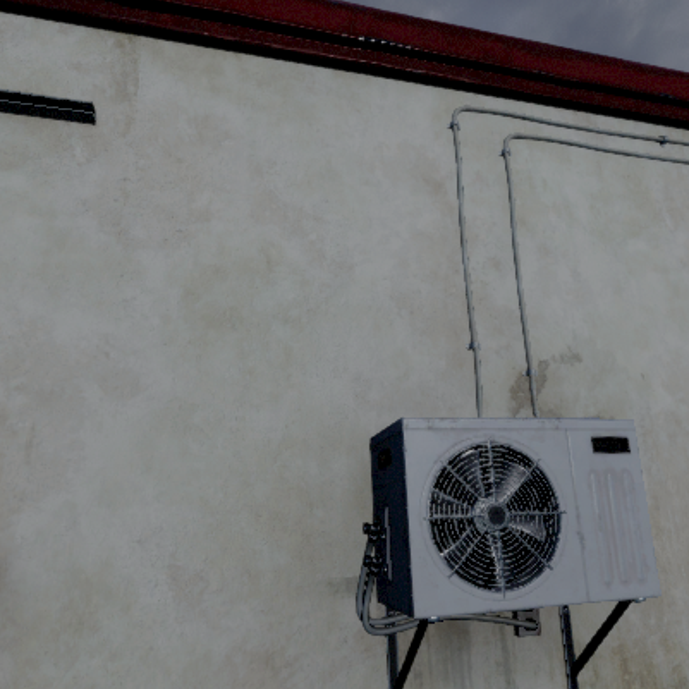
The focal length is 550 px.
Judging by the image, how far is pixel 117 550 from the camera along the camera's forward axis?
1.65 metres

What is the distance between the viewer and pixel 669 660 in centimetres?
189

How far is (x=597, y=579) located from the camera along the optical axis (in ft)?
4.91

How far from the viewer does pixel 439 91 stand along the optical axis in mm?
2504

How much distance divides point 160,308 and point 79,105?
786 mm

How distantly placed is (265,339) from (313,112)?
0.99 meters

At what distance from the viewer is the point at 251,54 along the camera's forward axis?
2.34m

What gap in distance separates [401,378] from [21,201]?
1425mm

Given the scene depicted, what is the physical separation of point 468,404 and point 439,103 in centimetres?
134

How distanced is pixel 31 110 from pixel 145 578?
5.33ft

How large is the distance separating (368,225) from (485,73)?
37.5 inches

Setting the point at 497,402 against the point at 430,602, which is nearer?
the point at 430,602

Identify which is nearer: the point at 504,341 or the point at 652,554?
the point at 652,554

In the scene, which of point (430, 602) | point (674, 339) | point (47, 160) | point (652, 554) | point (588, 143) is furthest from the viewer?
point (588, 143)

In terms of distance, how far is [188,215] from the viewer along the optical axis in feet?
6.77

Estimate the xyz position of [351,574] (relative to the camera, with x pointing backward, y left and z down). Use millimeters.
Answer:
(-1765, -24, 769)

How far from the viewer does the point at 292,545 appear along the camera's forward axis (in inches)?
69.2

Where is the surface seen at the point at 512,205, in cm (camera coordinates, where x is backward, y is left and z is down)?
(-237, -72, -58)

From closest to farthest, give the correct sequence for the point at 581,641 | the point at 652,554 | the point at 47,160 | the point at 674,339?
the point at 652,554 < the point at 581,641 < the point at 47,160 < the point at 674,339

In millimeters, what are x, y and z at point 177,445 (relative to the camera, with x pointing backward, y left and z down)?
(-1790, 538, 336)

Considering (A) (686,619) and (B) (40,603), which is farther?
(A) (686,619)

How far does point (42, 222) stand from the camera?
194 centimetres

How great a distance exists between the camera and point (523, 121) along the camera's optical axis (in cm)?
256
